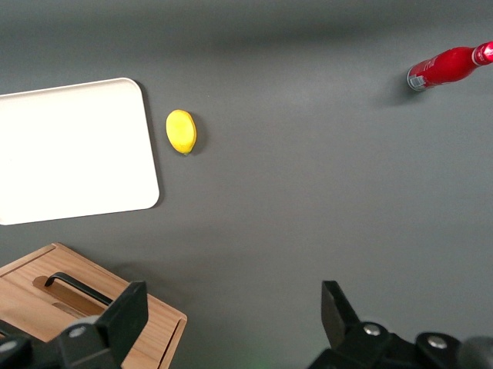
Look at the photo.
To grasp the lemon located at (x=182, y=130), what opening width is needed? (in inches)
2.3 in or so.

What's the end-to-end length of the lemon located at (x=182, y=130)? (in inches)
3.4 in.

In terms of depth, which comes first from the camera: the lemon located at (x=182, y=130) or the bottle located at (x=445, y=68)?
The bottle sits closer.

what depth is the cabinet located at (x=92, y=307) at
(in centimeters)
The camera is 55.0 cm from the cabinet located at (x=92, y=307).

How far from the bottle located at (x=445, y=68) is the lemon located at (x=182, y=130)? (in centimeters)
Approximately 45.9 cm.

